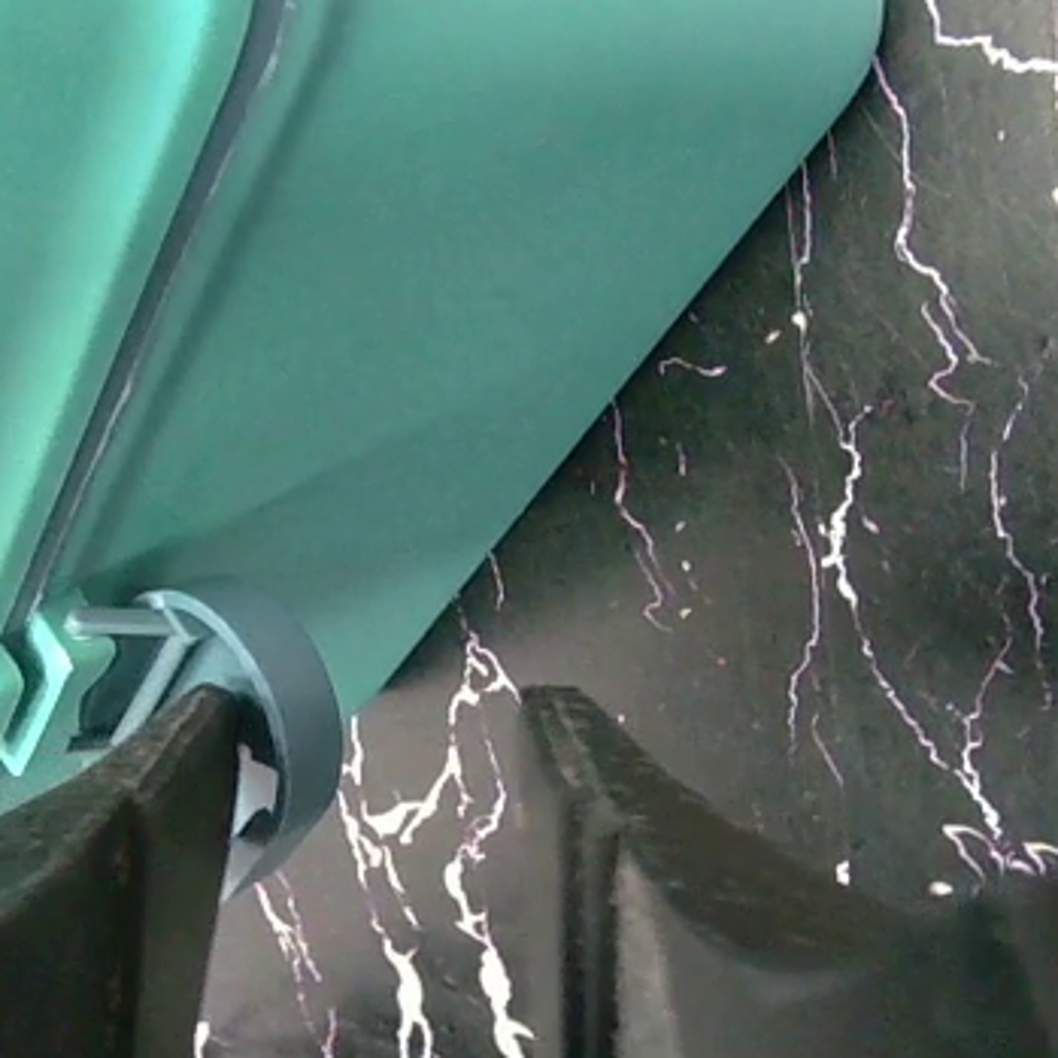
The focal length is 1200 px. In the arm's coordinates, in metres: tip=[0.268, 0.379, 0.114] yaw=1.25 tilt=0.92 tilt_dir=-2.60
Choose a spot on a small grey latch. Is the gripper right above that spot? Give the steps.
Small grey latch: pixel (262, 692)
Where the gripper would land: (373, 706)
Offset right in the image: about -0.004 m
Offset up in the image: about 0.005 m
Image right, in the arm's axes = (cos(yaw), sin(yaw)) = (cos(1.25), sin(1.25)) = (0.315, 0.949)
Image up, in the arm's axes = (-sin(yaw), cos(yaw)) = (-0.949, 0.315)
Move = offset right * image right + offset up * image up = -0.004 * (0.315, 0.949) + 0.005 * (-0.949, 0.315) = (-0.006, -0.002) m
Target = tip + move = (0.268, 0.379) + (-0.006, -0.002) = (0.262, 0.377) m
Length of the move = sqrt((-0.006)^2 + (-0.002)^2) = 0.006 m
Lined up (within 0.02 m)? 0.006 < 0.02, so yes
